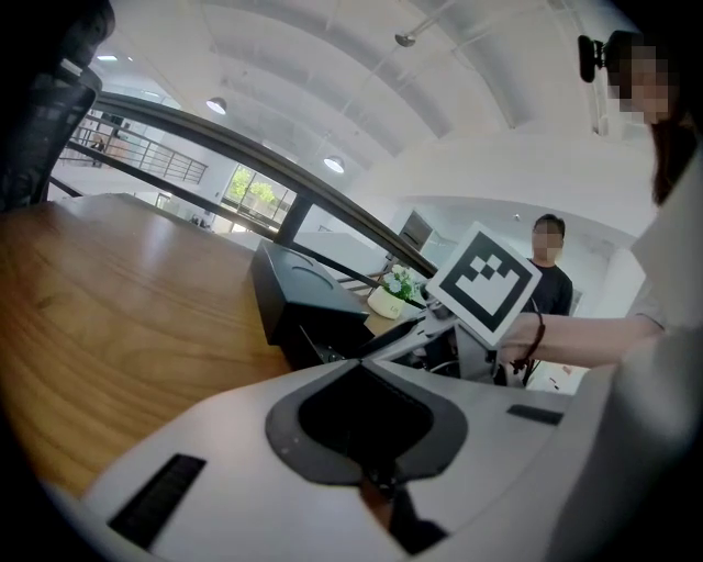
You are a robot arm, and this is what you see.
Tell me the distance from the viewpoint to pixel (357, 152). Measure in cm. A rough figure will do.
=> 384 cm
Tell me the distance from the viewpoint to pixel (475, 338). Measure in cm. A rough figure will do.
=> 10 cm
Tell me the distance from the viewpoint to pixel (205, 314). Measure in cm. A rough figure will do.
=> 16 cm
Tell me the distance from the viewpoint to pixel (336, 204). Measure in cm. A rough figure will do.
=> 52 cm
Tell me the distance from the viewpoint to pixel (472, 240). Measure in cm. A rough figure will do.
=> 11 cm
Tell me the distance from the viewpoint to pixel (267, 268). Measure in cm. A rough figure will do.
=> 25 cm
